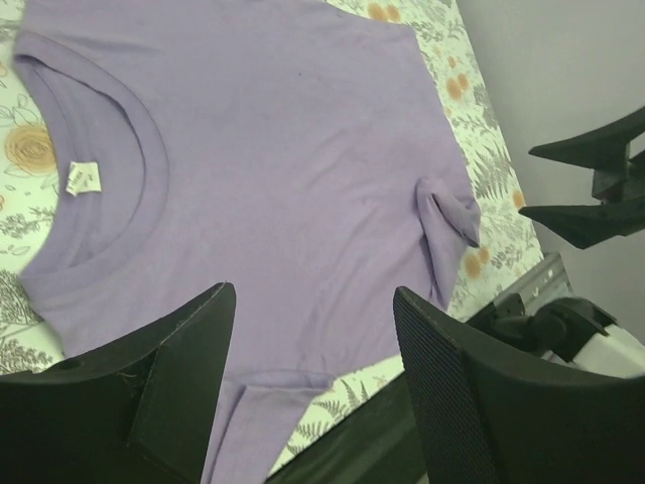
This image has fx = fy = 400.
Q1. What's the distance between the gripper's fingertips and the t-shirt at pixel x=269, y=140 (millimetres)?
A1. around 313 mm

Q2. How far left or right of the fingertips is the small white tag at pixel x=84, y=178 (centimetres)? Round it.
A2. 18 cm to the left

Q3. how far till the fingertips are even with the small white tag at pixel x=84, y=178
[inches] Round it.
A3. around 6 in

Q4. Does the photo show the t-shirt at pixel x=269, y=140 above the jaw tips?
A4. yes

